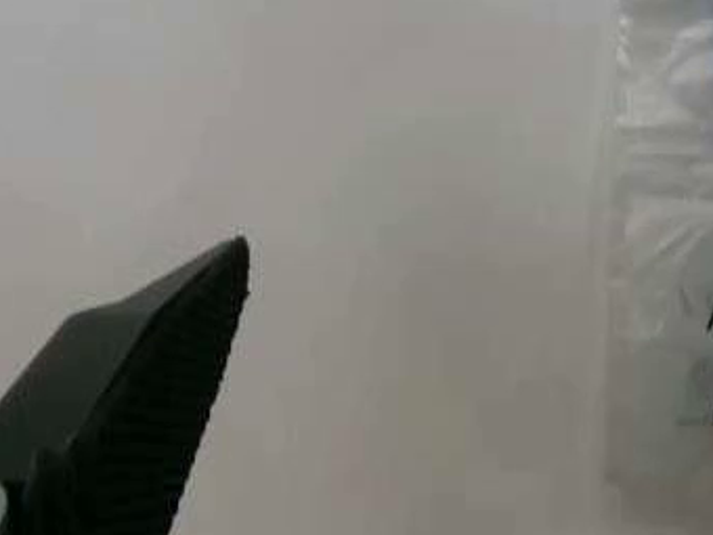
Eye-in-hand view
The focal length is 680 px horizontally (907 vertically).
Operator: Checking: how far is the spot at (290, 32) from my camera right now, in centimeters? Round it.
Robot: Approx. 48 centimeters.
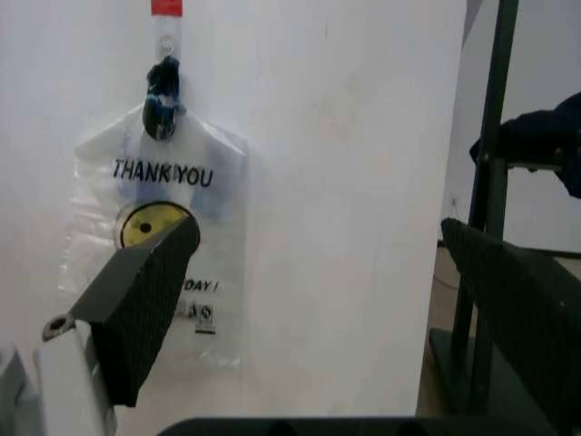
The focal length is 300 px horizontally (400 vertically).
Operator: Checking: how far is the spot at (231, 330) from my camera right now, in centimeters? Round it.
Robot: Approx. 56 centimeters.
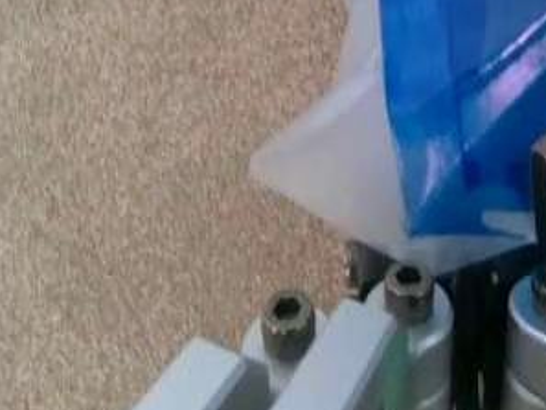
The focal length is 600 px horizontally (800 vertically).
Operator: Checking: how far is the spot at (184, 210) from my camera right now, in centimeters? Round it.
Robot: Approx. 40 centimeters.
